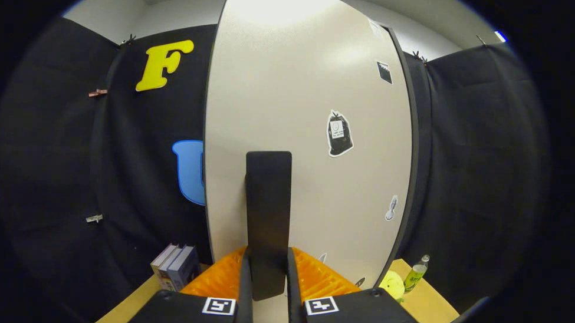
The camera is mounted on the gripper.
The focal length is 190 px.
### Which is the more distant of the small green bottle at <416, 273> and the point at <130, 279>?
The point at <130, 279>.

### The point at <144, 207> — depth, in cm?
66.1 centimeters.

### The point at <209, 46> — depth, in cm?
71.9 centimeters.

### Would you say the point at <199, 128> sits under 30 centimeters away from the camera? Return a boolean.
False

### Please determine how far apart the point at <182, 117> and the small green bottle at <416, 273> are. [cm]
116.6 centimeters.

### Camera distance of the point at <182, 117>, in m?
0.711 meters.

